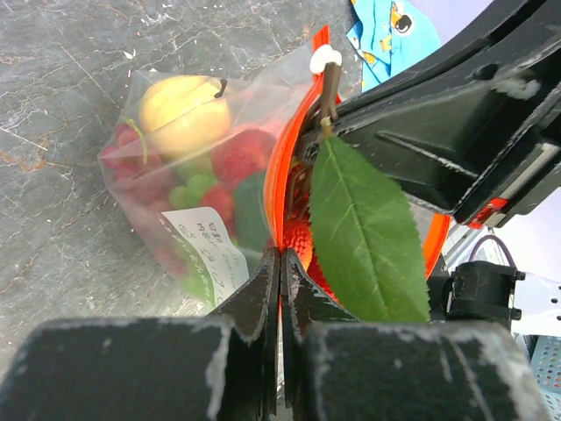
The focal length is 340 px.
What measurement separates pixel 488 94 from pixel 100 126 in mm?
294

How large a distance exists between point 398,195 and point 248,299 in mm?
68

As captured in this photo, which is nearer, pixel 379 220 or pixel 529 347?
pixel 379 220

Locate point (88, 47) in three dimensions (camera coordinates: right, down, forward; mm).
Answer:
(-175, -143, 299)

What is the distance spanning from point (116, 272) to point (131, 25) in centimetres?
23.2

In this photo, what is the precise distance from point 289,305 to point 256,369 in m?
0.038

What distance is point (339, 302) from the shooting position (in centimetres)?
12.2

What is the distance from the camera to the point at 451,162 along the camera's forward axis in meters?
0.154

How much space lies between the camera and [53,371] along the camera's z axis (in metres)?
0.031

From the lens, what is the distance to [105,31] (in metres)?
0.309

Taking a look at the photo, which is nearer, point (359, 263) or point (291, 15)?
point (359, 263)

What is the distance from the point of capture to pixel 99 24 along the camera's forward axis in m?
0.307

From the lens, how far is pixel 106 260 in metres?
0.289

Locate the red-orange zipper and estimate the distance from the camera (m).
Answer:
(279, 184), 0.150 m

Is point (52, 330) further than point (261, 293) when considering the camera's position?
No

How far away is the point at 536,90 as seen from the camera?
0.411ft

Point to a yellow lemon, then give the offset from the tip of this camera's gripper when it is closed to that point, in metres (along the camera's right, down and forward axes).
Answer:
(184,110), offset (-0.080, -0.100, 0.128)

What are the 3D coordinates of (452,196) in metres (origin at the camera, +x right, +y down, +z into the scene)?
(0.080, -0.007, 0.162)

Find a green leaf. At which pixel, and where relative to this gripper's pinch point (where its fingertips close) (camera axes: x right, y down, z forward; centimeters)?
[368, 237], offset (3.1, -1.0, -3.2)

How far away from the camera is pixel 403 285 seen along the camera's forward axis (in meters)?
0.110
